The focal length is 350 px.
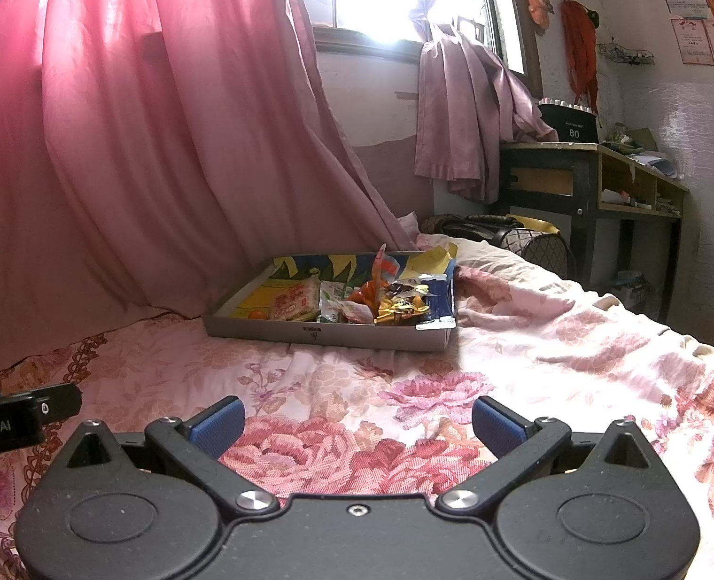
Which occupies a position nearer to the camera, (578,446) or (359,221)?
(578,446)

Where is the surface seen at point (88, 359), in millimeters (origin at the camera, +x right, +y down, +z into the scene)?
(-398, 93, 401)

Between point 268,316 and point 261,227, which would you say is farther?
point 261,227

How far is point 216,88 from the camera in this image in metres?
0.523

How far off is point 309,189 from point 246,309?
259mm

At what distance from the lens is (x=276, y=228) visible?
2.181ft

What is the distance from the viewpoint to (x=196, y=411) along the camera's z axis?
316mm

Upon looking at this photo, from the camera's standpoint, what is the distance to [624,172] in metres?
0.713

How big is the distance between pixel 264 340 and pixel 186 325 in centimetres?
15.8

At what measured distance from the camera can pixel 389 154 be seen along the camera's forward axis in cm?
83.4

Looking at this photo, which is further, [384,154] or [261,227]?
[384,154]

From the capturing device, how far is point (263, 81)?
0.572 m

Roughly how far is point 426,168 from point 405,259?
0.369m

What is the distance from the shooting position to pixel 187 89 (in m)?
0.507

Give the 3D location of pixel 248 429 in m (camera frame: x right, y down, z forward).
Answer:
(-0.099, 0.126, 0.292)

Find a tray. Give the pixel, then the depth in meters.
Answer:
(325,336), 0.431 meters

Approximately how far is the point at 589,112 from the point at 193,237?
1081 millimetres

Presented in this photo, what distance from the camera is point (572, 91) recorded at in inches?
42.36

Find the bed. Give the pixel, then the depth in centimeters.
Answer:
(543, 346), 38.2 centimeters
